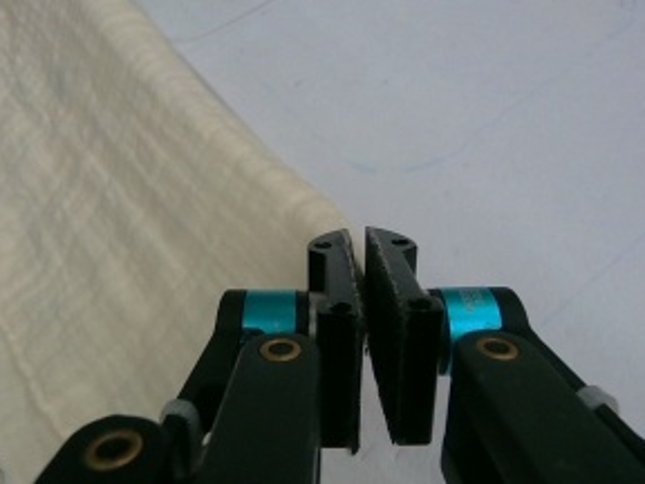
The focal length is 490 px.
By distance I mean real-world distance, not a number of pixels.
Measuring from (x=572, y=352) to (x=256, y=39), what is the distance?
198 millimetres

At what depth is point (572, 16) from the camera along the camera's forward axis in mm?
234

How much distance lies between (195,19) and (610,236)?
0.221 metres

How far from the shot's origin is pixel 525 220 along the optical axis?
0.184 m

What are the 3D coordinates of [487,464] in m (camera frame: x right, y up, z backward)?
(0.021, -0.028, -0.061)

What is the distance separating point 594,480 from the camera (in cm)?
4.7

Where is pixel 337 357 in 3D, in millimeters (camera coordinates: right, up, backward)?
(2, -19, -79)

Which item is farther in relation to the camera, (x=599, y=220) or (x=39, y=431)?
(x=599, y=220)

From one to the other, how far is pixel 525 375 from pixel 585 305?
0.121 meters

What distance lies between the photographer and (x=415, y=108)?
0.214m

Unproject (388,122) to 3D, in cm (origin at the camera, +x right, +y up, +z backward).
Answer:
(2.8, 5.2, -21.2)

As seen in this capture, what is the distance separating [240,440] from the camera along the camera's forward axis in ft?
0.172

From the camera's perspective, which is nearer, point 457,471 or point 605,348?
point 457,471

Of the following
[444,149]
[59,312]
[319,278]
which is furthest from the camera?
[444,149]

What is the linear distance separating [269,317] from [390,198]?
0.391ft

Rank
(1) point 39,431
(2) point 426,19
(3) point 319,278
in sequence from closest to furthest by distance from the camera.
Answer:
(3) point 319,278, (1) point 39,431, (2) point 426,19

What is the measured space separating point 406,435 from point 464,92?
0.569 ft

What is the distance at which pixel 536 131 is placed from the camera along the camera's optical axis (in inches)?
8.01

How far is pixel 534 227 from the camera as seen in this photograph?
0.598ft

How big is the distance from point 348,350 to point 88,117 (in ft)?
0.633

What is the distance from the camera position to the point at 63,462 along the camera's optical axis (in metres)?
0.051

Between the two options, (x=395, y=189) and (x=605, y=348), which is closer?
(x=605, y=348)

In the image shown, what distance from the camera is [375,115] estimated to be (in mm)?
214
